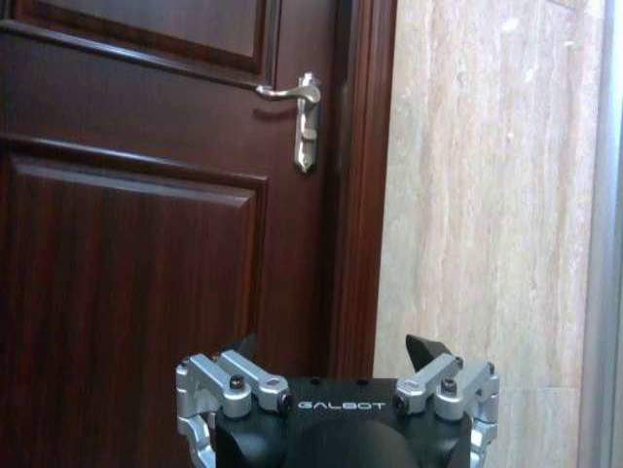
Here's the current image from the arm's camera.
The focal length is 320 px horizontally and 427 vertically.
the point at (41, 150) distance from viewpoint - 53.0 centimetres
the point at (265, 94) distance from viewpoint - 61.7 centimetres
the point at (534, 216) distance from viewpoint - 65.8 centimetres
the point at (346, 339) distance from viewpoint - 54.4 centimetres
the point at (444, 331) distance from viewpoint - 60.4 centimetres
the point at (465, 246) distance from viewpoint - 61.7 centimetres
